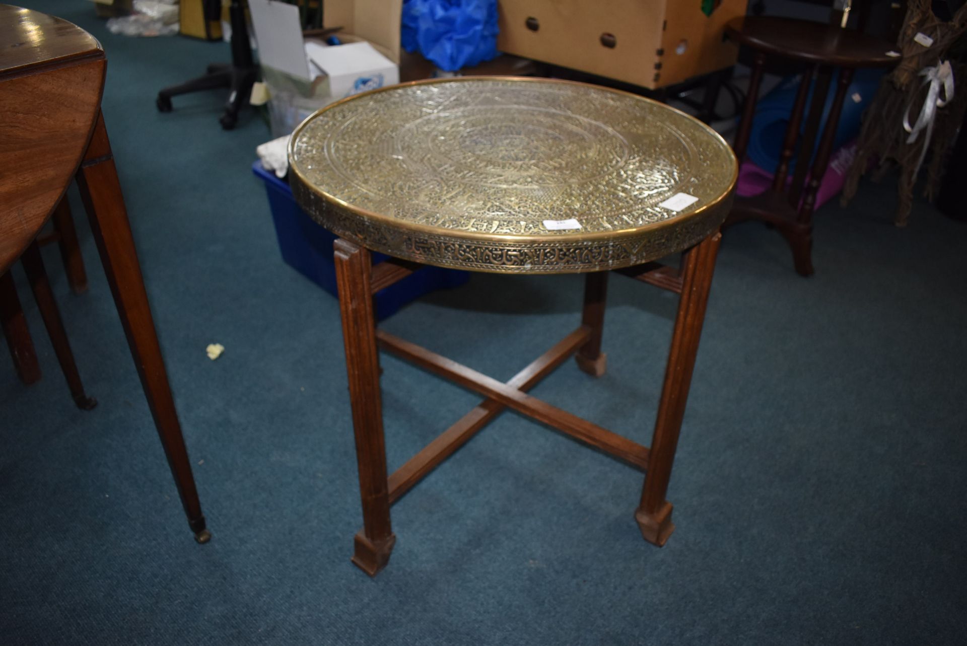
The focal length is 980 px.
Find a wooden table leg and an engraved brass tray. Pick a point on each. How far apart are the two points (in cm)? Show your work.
Wooden table leg: at (135, 309), depth ~ 129.4 cm
Engraved brass tray: at (509, 174), depth ~ 128.6 cm
Difference across the image ~ 52.2 cm
Depth difference = 129.4 - 128.6 = 0.8 cm
Straight-line distance = sqrt(difference across the image**2 + depth difference**2) = sqrt(52.2**2 + 0.8**2) = 52.2 cm
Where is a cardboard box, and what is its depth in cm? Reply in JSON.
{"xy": [354, 68], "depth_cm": 209.3}
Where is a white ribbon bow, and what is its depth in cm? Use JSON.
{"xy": [929, 104], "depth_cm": 205.8}
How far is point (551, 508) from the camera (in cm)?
157.6
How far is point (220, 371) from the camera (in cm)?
183.8
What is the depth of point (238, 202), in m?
2.457
